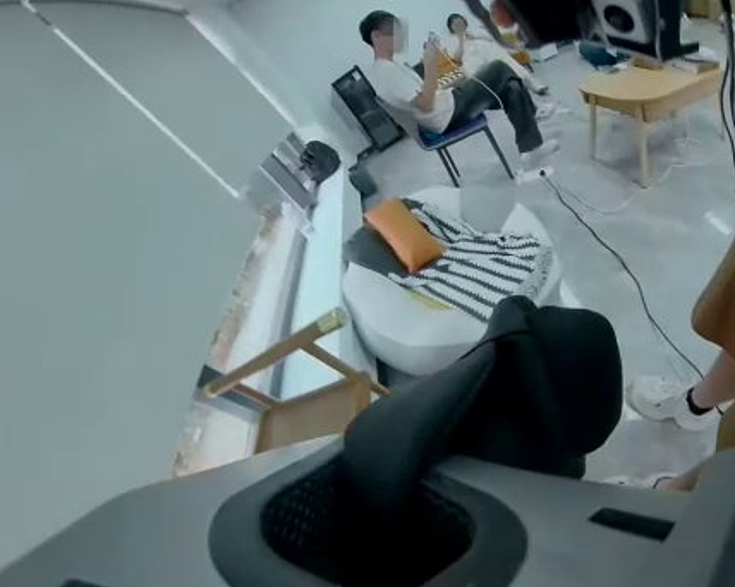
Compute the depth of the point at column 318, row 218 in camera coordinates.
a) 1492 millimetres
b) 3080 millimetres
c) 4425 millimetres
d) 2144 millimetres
d
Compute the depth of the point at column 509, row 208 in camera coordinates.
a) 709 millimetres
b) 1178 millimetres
b
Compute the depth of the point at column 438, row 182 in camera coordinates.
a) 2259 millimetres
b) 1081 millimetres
a
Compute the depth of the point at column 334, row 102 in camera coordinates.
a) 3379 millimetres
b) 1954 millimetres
a
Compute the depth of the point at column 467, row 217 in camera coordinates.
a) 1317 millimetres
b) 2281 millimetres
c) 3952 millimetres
a
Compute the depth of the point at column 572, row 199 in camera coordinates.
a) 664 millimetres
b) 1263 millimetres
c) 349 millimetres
b
